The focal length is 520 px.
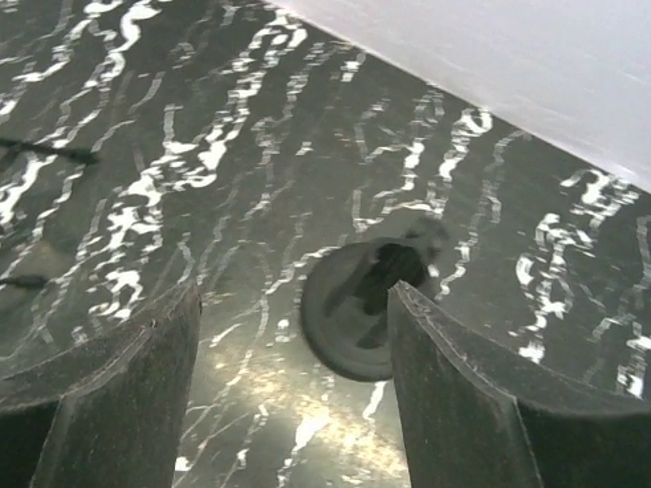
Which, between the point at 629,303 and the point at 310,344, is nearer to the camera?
the point at 310,344

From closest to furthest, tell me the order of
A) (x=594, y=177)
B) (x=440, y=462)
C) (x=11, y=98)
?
(x=440, y=462) → (x=11, y=98) → (x=594, y=177)

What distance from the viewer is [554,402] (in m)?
0.069

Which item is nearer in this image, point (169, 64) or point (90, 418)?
point (90, 418)

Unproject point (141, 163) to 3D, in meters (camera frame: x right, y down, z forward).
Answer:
(-0.168, -0.073, 0.462)

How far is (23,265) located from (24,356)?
2.95 inches

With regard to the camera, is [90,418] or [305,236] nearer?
[90,418]

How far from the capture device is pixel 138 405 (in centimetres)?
9.2

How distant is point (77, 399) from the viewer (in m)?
0.068

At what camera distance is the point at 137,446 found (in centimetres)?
9.2

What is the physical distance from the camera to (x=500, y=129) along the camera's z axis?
0.517 meters

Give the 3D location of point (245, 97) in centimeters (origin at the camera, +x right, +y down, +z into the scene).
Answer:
(-7.7, -14.2, 49.6)

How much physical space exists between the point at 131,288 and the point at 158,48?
9.62 inches

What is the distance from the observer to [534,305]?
46.3 cm

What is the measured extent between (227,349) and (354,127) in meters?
0.237

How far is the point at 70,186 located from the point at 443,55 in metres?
0.364

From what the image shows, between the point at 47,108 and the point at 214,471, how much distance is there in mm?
356

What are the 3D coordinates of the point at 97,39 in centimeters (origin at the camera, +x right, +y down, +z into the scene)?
(-22.8, -20.5, 49.8)

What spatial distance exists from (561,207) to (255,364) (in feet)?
1.039

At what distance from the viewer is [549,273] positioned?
0.474m

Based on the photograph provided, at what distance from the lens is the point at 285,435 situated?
405 mm

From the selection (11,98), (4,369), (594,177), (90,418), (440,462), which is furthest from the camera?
(594,177)

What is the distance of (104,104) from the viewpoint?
477mm
